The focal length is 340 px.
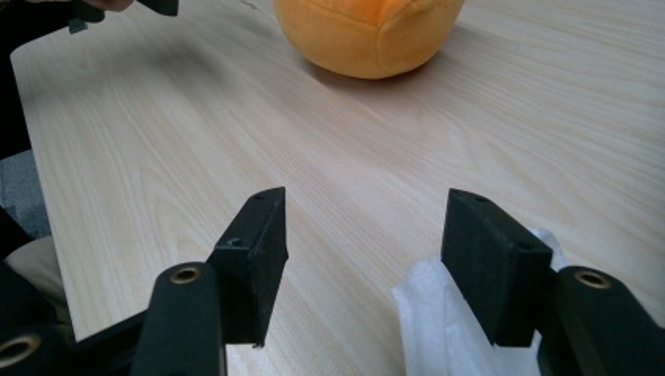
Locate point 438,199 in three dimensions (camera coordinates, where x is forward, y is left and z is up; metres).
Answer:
(0.197, -0.061, -0.007)

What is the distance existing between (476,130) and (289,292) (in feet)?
0.517

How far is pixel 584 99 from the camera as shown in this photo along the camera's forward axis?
8.97 inches

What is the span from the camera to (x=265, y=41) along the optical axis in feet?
1.139

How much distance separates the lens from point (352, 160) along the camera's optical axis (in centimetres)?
22.6

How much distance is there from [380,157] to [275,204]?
0.471 ft

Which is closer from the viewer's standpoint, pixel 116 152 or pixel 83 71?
pixel 116 152

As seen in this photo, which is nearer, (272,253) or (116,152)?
(272,253)

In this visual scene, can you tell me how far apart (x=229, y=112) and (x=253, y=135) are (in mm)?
41

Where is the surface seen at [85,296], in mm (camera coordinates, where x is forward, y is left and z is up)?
(193, 141, -62)

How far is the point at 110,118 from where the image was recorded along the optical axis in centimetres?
30.4

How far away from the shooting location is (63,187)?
0.256 m

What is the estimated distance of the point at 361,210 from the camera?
20.0 centimetres

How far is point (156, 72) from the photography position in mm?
343

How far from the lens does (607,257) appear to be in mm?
162

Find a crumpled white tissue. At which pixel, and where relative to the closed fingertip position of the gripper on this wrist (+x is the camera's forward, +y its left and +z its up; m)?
(446,321), offset (0.020, -0.036, -0.046)

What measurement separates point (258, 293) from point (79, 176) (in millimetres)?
263

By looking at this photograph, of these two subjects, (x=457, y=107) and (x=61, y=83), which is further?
(x=61, y=83)
